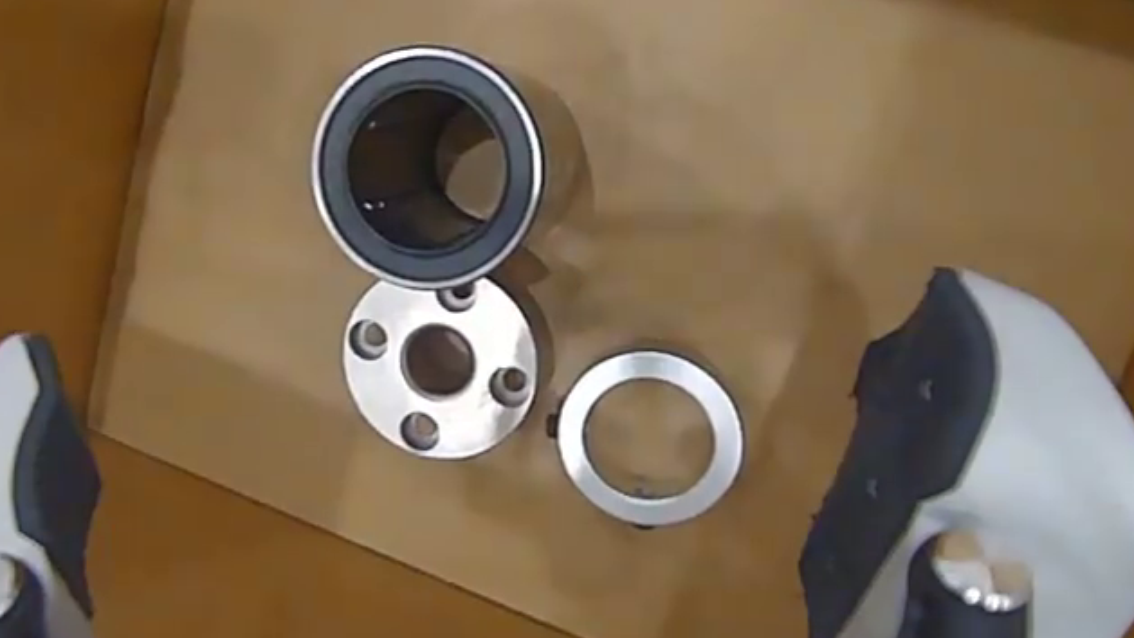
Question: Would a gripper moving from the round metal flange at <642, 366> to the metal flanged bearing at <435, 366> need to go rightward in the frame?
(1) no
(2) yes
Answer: 1

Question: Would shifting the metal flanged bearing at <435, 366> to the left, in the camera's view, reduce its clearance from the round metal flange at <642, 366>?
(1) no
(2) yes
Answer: 1

